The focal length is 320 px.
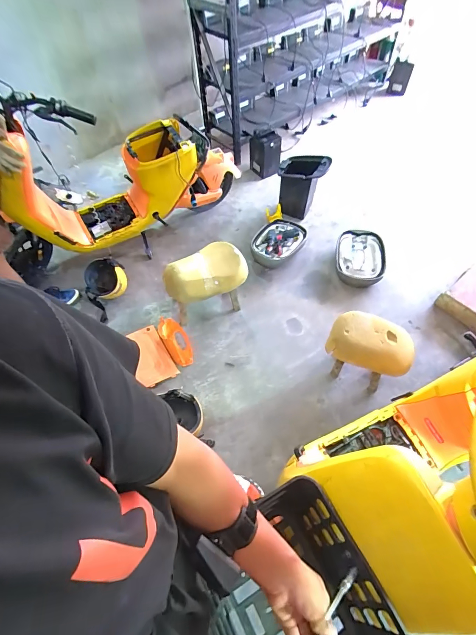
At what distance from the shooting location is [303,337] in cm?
166.7

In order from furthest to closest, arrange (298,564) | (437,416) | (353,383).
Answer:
(353,383) → (437,416) → (298,564)

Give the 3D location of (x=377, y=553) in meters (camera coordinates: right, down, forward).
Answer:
(0.240, 0.405, 0.554)

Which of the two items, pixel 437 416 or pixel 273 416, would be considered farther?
pixel 273 416

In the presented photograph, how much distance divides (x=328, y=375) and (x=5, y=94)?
66.34 inches

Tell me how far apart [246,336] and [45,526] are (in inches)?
59.35

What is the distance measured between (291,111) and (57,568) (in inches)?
111.76

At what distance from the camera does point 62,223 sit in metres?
1.638

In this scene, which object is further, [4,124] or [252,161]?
[252,161]

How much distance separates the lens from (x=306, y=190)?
6.250 ft

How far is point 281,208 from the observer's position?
6.683ft

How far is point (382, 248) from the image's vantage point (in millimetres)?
1759

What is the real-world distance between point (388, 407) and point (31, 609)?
121.3 centimetres

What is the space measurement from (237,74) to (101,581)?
2427 millimetres

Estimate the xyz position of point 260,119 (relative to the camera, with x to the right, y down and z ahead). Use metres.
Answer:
(0.167, -1.462, 2.372)

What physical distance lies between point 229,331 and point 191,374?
0.298m

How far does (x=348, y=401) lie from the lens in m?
1.412

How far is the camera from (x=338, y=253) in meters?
1.806

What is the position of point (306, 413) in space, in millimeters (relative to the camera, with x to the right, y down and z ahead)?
(307, 428, 1441)

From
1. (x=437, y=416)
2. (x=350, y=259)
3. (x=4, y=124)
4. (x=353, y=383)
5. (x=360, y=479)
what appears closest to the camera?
(x=360, y=479)

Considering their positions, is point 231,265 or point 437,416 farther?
point 231,265

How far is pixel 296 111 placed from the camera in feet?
8.002

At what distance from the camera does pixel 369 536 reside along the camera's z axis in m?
0.563
